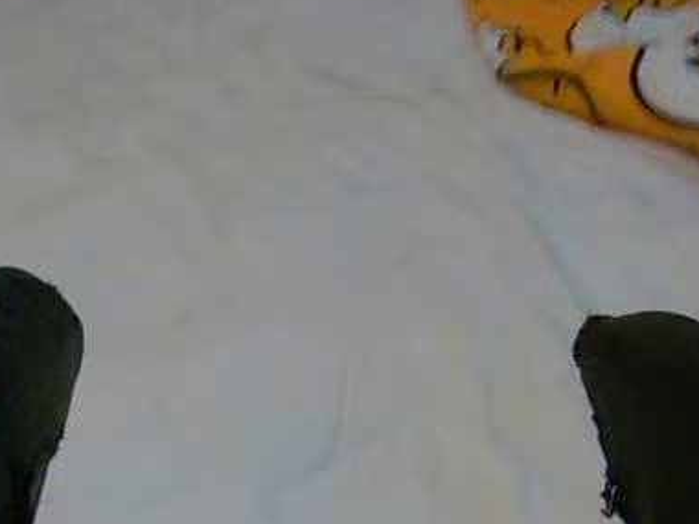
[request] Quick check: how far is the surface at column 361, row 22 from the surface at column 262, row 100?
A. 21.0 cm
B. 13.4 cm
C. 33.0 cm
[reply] A.
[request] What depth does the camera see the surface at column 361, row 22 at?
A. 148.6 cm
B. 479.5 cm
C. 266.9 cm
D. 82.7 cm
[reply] D.
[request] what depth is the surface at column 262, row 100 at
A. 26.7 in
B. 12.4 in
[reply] A.
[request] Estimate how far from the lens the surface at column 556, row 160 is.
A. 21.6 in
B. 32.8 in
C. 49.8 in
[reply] A.
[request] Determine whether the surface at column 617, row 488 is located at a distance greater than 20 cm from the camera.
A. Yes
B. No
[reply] B.
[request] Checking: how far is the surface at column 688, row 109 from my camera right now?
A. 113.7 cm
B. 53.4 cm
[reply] B.
